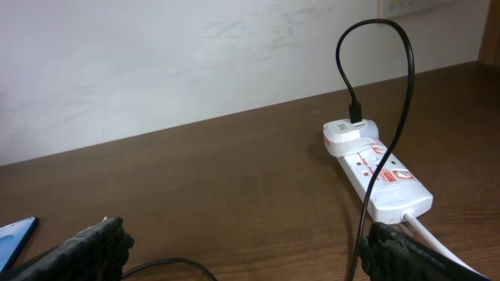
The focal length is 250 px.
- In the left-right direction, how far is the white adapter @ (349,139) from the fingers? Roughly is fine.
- I need to move sideways to line up with the white adapter @ (349,139), and the move is 14 centimeters right.
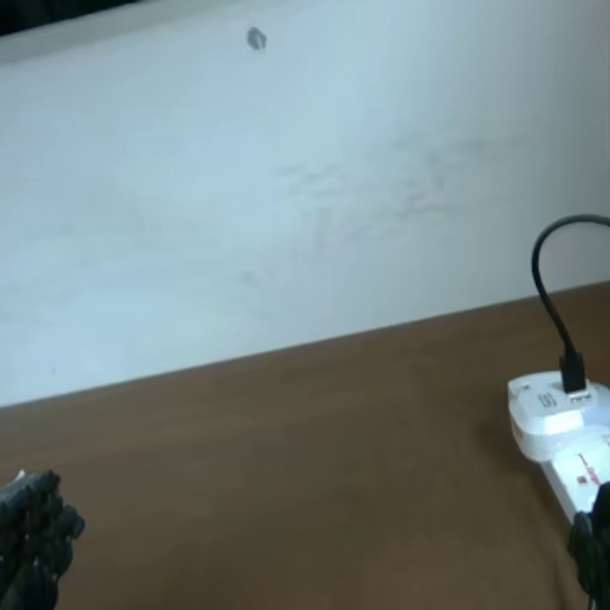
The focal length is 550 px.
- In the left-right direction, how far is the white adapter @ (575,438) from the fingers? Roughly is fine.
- I need to move sideways to line up with the white adapter @ (575,438), and the move is 17 centimeters right.
